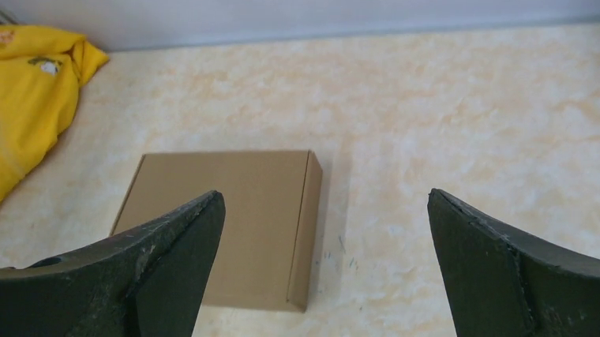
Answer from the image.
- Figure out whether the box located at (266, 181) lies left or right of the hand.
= left
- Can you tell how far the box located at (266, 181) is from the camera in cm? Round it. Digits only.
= 43
